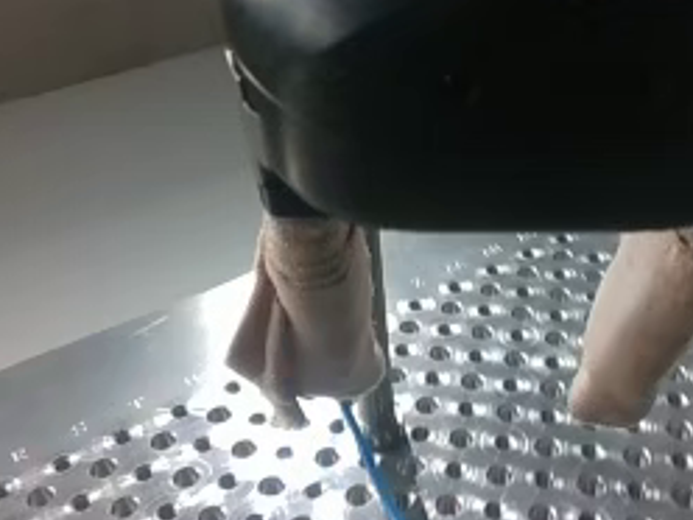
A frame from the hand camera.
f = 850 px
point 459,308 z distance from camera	335 mm.
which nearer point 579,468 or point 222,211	Point 579,468.
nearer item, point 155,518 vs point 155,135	Point 155,518.
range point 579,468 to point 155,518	132 mm.
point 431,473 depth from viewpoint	264 mm.
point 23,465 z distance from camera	284 mm.
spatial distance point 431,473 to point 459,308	87 mm.
